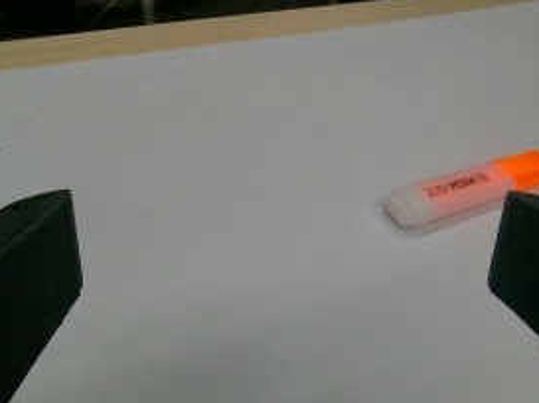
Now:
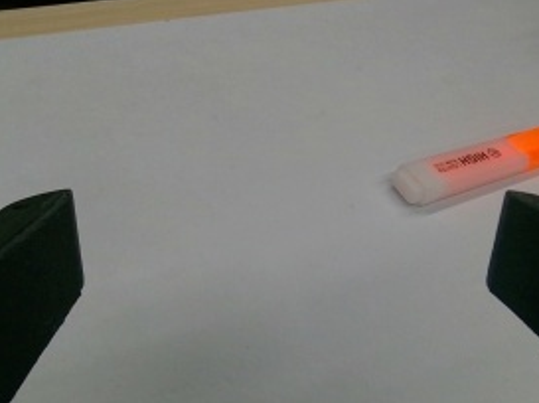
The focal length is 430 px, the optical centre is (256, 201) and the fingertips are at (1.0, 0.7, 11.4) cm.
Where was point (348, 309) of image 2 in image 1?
[344, 328]
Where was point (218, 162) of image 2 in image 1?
[218, 187]
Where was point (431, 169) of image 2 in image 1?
[422, 194]
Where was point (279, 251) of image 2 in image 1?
[276, 272]
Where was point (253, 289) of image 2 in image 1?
[251, 308]
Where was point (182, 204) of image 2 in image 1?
[184, 227]
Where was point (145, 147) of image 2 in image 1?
[149, 172]
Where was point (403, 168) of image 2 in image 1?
[395, 193]
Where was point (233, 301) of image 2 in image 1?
[232, 319]
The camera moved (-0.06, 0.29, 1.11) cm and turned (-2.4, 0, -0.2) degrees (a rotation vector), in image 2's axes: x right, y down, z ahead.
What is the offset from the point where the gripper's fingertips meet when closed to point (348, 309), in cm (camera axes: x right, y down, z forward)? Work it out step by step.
Match in image 1: (344, 328)
Lens distortion: small
With the camera's turn undone = (344, 328) rotated by (2.4, 0, 0.2) degrees = (343, 309)
Parallax in x = 343 - 348 = -5 px, too small to triangulate
Depth ≈ 18.9 cm
Right of the camera = (x - centre x) × depth / focal length = (348 - 256) × 18.9 / 430 = 4.0 cm
Down from the camera = (y - centre y) × depth / focal length = (309 - 201) × 18.9 / 430 = 4.7 cm
From the fingertips = (right, down, depth) - fingertips = (4.0, 4.7, 18.9) - (1.0, 0.7, 11.4) = (3.0, 4.0, 7.5) cm
Is that point where the fingertips would close? no
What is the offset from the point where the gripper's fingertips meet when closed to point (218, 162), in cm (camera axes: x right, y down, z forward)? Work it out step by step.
Match in image 1: (218, 187)
Lens distortion: small
With the camera's turn undone = (218, 187) rotated by (2.4, 0, 0.2) degrees = (218, 169)
Parallax in y = 169 - 162 = 7 px, too small to triangulate
Depth ≈ 24.5 cm
Right of the camera = (x - centre x) × depth / focal length = (218 - 256) × 24.5 / 430 = -2.2 cm
Down from the camera = (y - centre y) × depth / focal length = (162 - 201) × 24.5 / 430 = -2.2 cm
From the fingertips = (right, down, depth) - fingertips = (-2.2, -2.2, 24.5) - (1.0, 0.7, 11.4) = (-3.2, -2.9, 13.1) cm
Is that point where the fingertips would close? no
